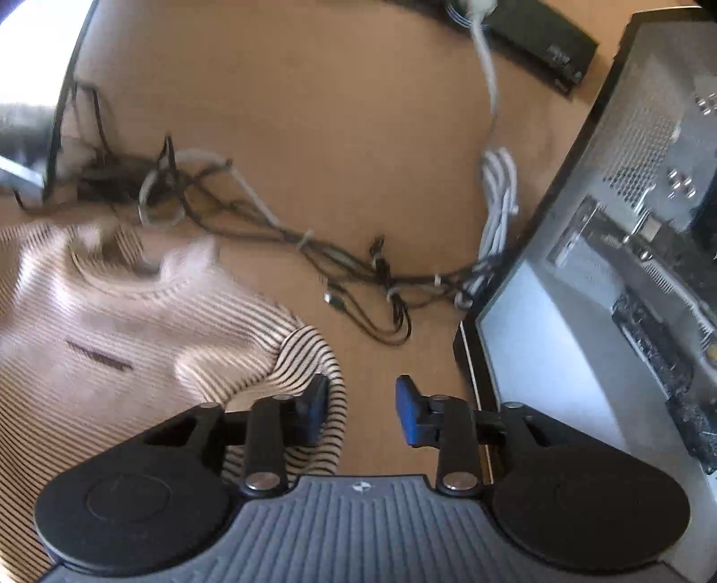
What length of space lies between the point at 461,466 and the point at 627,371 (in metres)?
0.224

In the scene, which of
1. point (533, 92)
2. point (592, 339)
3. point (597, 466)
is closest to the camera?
point (597, 466)

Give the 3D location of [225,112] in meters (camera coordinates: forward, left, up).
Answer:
(0.294, 0.149, 0.205)

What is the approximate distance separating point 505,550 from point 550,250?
0.991ft

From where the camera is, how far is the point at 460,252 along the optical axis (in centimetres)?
37.3

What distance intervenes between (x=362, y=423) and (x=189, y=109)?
36.3cm

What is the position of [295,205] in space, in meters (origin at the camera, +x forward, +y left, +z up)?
(0.350, 0.075, 0.109)

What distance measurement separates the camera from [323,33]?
0.248 m

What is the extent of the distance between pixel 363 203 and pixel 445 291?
133mm

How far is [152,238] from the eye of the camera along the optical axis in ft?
0.926

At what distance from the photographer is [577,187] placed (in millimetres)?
241

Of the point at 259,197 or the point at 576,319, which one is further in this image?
the point at 259,197

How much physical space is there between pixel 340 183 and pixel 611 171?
0.273 metres

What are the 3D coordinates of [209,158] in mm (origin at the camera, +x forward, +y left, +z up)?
(286, 153, 145)

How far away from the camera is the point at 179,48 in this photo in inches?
9.72

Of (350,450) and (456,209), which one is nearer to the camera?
(350,450)

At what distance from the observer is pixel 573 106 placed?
0.261 metres

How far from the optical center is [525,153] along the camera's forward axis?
0.988ft

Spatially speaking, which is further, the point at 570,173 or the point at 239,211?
the point at 239,211

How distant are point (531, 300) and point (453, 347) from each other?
107 mm

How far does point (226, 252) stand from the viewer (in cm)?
31.4

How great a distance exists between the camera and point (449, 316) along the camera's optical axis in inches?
14.87

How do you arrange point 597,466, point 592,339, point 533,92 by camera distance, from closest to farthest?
point 597,466 → point 592,339 → point 533,92
